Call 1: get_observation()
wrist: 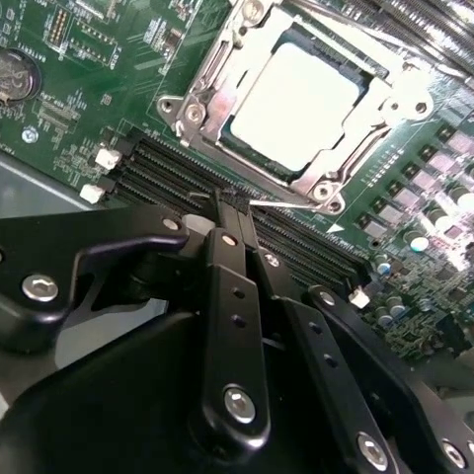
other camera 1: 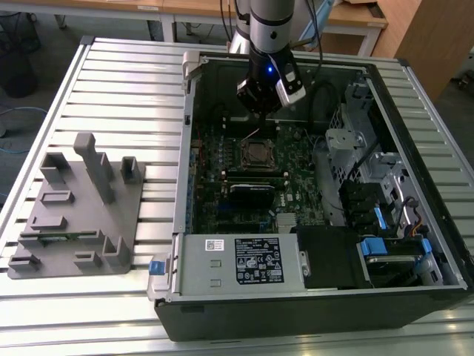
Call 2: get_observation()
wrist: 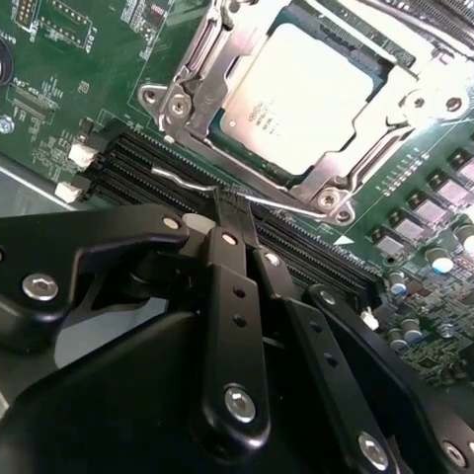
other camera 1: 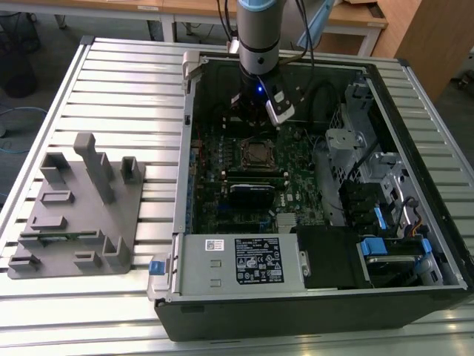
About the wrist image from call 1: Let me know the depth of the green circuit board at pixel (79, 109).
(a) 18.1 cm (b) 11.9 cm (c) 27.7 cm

a

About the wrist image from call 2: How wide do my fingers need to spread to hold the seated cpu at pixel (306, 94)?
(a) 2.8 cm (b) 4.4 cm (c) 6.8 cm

b

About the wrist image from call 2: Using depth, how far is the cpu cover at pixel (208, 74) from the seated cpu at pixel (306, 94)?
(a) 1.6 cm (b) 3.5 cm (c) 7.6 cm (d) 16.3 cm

b

